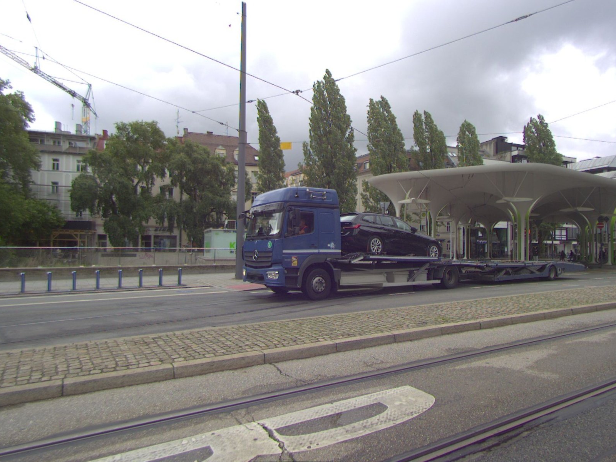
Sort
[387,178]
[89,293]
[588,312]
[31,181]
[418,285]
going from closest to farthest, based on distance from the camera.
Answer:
[588,312] < [89,293] < [418,285] < [387,178] < [31,181]

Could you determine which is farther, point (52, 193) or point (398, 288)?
point (52, 193)

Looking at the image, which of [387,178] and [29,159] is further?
[29,159]

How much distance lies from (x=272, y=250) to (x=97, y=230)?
5705cm

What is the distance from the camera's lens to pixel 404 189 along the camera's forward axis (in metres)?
30.3

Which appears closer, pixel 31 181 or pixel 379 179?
pixel 379 179

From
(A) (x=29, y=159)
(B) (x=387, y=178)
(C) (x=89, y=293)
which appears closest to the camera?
(C) (x=89, y=293)

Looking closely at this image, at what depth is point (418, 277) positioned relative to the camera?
13.1 meters

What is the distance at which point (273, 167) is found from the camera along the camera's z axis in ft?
185

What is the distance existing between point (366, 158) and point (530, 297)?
6665 centimetres

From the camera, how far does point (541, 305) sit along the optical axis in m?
8.21

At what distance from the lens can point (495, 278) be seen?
56.0 feet

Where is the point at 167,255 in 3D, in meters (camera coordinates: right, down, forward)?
(-18.33, 3.03, 49.04)

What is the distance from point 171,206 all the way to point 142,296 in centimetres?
3843

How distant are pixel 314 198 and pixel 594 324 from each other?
672 centimetres

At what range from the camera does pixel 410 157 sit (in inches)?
2788

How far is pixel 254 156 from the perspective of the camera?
6672cm

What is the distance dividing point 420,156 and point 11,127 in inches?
2368

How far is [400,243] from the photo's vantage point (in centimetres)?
1234

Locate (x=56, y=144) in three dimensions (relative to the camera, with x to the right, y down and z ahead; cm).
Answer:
(-3783, -1254, 5633)

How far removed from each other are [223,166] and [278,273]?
4348 cm

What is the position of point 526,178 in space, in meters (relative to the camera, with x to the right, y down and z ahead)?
(16.66, -3.83, 29.36)

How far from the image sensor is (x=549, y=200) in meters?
50.5
